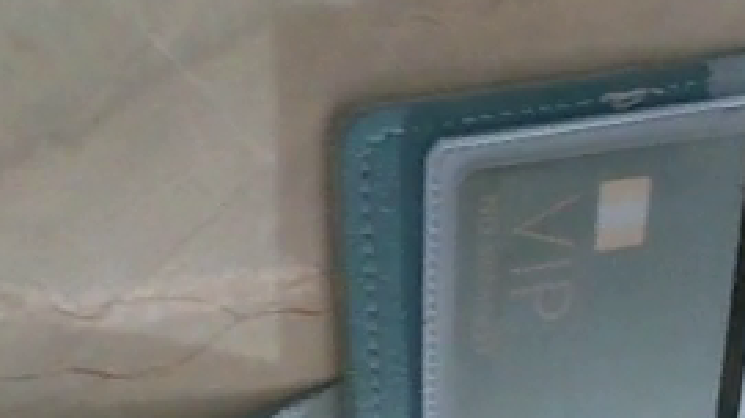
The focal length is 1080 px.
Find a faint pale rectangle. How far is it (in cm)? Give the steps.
Pixel: (622, 199)
Endpoints: (622, 180), (622, 248)
Size in pixels = 248 - 180 = 68 px
True size ≈ 1.0 cm
Depth = focal length * true size / size in pixels = 1080 * 1.0 / 68 = 15.9 cm
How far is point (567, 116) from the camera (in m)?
0.15
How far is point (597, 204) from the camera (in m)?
0.15
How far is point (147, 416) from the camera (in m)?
0.14
